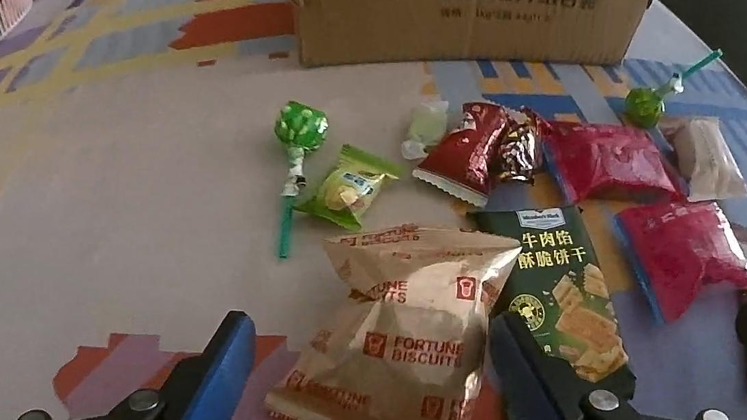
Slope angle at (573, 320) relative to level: 4 deg
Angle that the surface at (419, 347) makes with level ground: 27 deg
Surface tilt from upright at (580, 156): 65 deg
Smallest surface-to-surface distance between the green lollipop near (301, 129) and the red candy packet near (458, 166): 4 cm
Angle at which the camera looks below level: 53 deg
